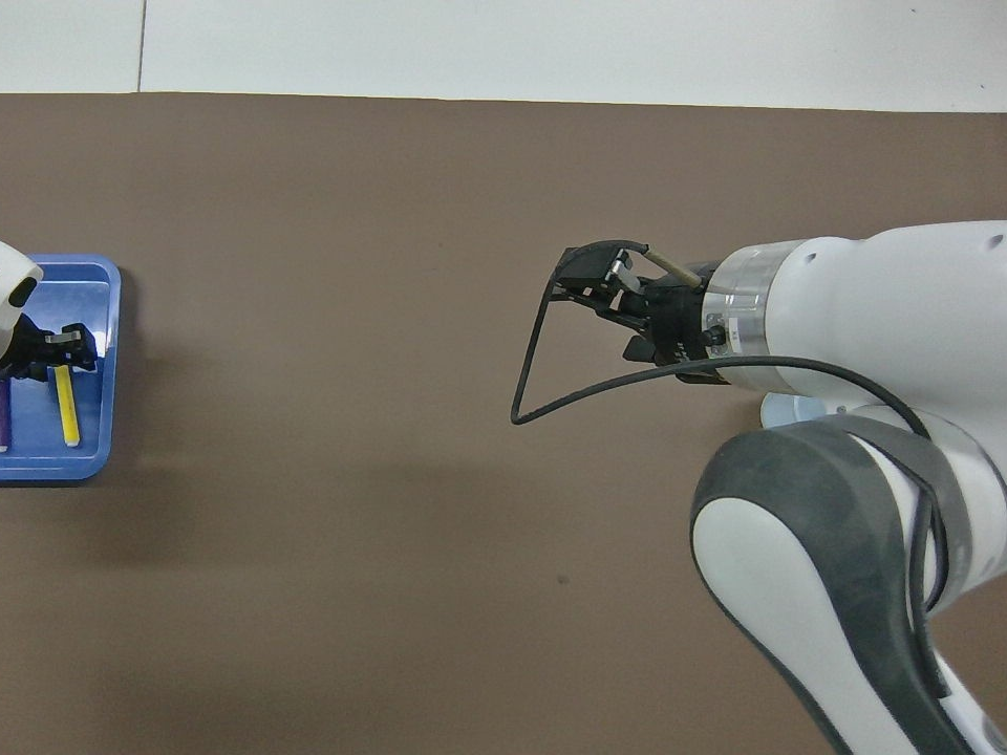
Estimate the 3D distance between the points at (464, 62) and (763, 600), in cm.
81.9
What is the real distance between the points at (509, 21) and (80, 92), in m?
0.57
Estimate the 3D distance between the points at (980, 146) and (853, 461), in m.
0.89
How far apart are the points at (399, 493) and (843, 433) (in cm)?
59.9
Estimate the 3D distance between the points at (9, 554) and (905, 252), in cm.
92.0
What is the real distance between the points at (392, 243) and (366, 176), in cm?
9.9
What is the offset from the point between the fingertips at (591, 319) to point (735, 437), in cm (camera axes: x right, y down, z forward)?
1.3, 7.7, -25.9
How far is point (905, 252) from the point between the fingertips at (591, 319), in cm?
28.6
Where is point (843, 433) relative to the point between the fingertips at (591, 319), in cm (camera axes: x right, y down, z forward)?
5.3, 7.3, -27.8
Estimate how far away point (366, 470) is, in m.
0.86
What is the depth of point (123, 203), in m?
0.90
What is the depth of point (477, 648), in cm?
84.0
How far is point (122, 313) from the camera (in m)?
0.87
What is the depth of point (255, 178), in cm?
92.5
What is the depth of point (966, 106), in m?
0.94
